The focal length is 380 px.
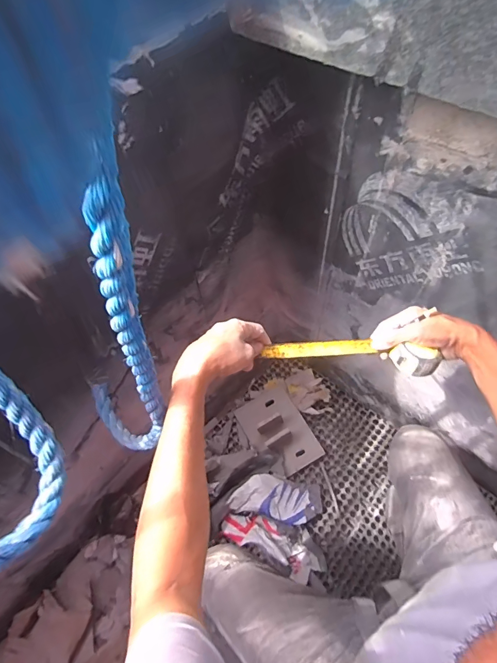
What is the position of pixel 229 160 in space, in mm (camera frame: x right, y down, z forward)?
(-38, -339, 768)

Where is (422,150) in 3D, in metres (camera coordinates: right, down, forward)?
(0.276, -0.287, 0.612)

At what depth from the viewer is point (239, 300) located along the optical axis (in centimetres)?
117.7

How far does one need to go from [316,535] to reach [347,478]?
0.191m

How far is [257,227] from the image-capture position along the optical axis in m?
1.071

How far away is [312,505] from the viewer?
3.584 feet

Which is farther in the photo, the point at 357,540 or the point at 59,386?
the point at 357,540

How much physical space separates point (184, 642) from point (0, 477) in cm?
58.4

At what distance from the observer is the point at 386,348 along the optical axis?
59.5cm

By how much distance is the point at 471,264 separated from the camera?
2.262ft

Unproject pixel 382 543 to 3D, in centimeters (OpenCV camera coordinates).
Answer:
(37.6, 59.5, 107.3)

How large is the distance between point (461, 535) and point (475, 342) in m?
0.310

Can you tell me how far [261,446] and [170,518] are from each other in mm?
818

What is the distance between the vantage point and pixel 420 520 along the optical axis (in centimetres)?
65.2

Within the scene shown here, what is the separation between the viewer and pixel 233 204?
874 millimetres

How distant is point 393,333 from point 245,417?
74.2cm

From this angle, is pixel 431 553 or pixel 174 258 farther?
pixel 174 258

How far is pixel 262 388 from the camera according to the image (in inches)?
51.84

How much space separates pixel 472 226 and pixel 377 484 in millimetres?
816

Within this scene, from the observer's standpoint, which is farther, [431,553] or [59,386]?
[59,386]

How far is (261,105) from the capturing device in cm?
75.5

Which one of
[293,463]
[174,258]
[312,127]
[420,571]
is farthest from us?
[293,463]

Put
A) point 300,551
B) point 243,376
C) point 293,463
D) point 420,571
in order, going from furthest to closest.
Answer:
1. point 243,376
2. point 293,463
3. point 300,551
4. point 420,571
